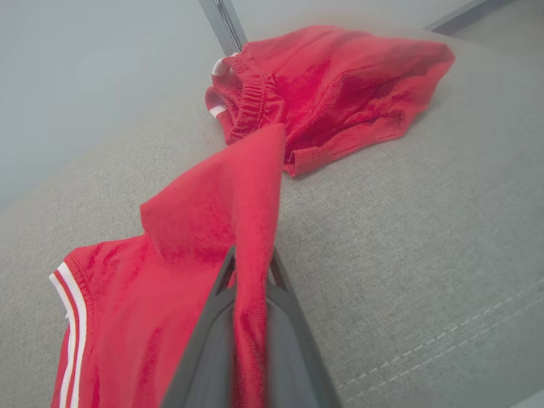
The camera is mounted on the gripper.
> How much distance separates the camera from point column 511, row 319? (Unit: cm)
12.0cm
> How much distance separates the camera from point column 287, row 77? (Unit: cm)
22.2cm
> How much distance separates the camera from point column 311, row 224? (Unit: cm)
18.6cm
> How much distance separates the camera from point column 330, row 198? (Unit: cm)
19.3cm
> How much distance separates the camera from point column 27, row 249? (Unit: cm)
29.0cm
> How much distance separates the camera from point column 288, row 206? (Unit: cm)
20.2cm
